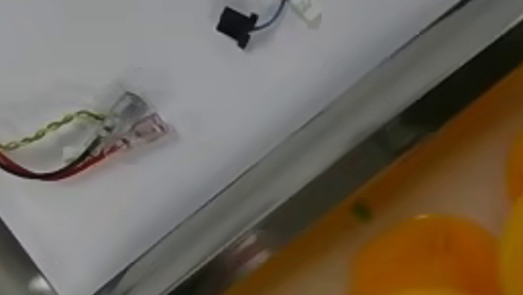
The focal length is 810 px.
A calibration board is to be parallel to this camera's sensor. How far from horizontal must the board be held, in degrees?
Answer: 21
